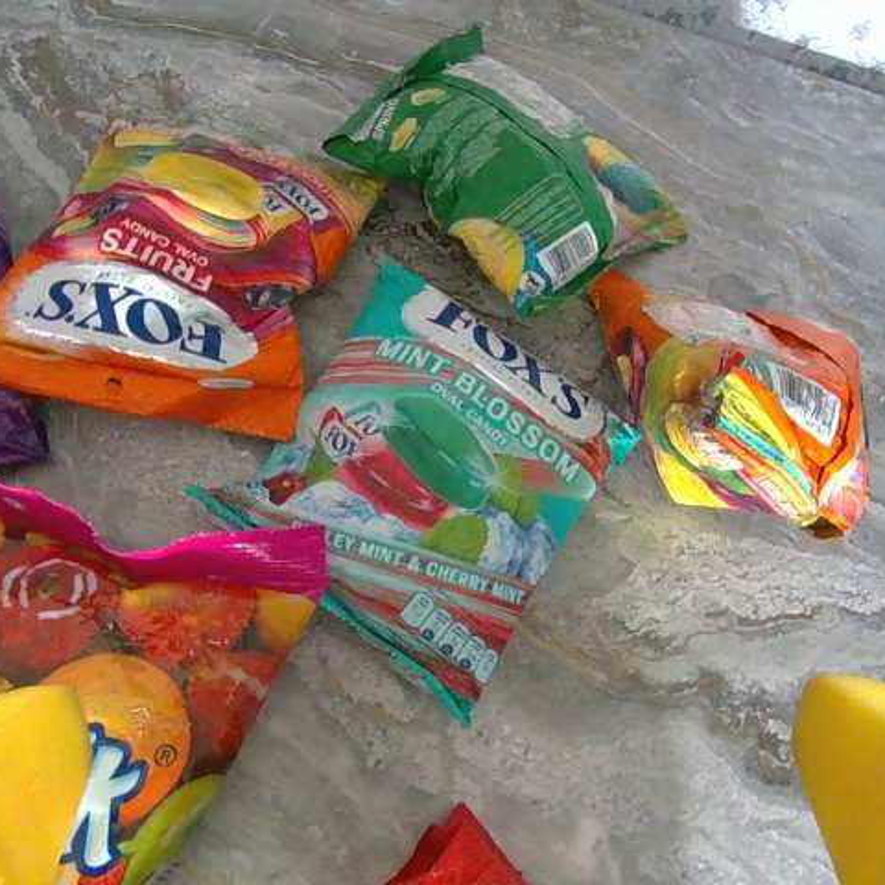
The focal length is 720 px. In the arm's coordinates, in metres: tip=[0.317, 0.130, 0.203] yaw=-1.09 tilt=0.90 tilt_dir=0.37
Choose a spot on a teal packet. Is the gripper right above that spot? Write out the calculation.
Teal packet: pixel (447, 460)
Spot straight below the gripper: (376, 763)
Gap right in the picture ≈ 0.022 m
Gap up in the picture ≈ 0.101 m
Picture right, in the arm's axes = (cos(yaw), sin(yaw)) = (cos(-1.09), sin(-1.09)) = (0.462, -0.887)
Picture up, in the arm's axes = (-sin(yaw), cos(yaw)) = (0.887, 0.462)
Move = gap right × picture right + gap up × picture up = 0.022 × (0.462, -0.887) + 0.101 × (0.887, 0.462) = (0.100, 0.027) m
New position = tip + move = (0.317, 0.130) + (0.100, 0.027) = (0.417, 0.157) m
Distance to move = √(0.100² + 0.027²) = 0.104 m
Lined up (within 0.02 m)? 0.104 ≥ 0.02, so no
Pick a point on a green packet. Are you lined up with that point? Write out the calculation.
Green packet: pixel (541, 198)
Spot straight below the gripper: (376, 763)
Gap right in the picture ≈ 0.065 m
Gap up in the picture ≈ 0.219 m
Picture right, in the arm's axes = (cos(yaw), sin(yaw)) = (cos(-1.09), sin(-1.09)) = (0.462, -0.887)
Picture up, in the arm's axes = (-sin(yaw), cos(yaw)) = (0.887, 0.462)
Move = gap right × picture right + gap up × picture up = 0.065 × (0.462, -0.887) + 0.219 × (0.887, 0.462) = (0.224, 0.044) m
New position = tip + move = (0.317, 0.130) + (0.224, 0.044) = (0.541, 0.174) m
Distance to move = √(0.224² + 0.044²) = 0.228 m
Lined up (within 0.02 m)? 0.228 ≥ 0.02, so no
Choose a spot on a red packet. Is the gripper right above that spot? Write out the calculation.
Red packet: pixel (456, 852)
Spot straight below the gripper: (376, 763)
Gap right in the picture ≈ 0.022 m
Gap up in the picture ≈ -0.026 m
Picture right, in the arm's axes = (cos(yaw), sin(yaw)) = (cos(-1.09), sin(-1.09)) = (0.462, -0.887)
Picture up, in the arm's axes = (-sin(yaw), cos(yaw)) = (0.887, 0.462)
Move = gap right × picture right + gap up × picture up = 0.022 × (0.462, -0.887) + (-0.026) × (0.887, 0.462) = (-0.013, -0.032) m
New position = tip + move = (0.317, 0.130) + (-0.013, -0.032) = (0.304, 0.098) m
Distance to move = √((-0.013)² + (-0.032)²) = 0.035 m
Lined up (within 0.02 m)? 0.035 ≥ 0.02, so no
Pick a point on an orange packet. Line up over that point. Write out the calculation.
Orange packet: pixel (144, 305)
Spot straight below the gripper: (376, 763)
Gap right in the picture ≈ -0.093 m
Gap up in the picture ≈ 0.161 m
Picture right, in the arm's axes = (cos(yaw), sin(yaw)) = (cos(-1.09), sin(-1.09)) = (0.462, -0.887)
Picture up, in the arm's axes = (-sin(yaw), cos(yaw)) = (0.887, 0.462)
Move = gap right × picture right + gap up × picture up = -0.093 × (0.462, -0.887) + 0.161 × (0.887, 0.462) = (0.100, 0.157) m
New position = tip + move = (0.317, 0.130) + (0.100, 0.157) = (0.417, 0.287) m
Distance to move = √(0.100² + 0.157²) = 0.186 m
Lined up to begin with (within 0.02 m)? 0.186 ≥ 0.02, so no
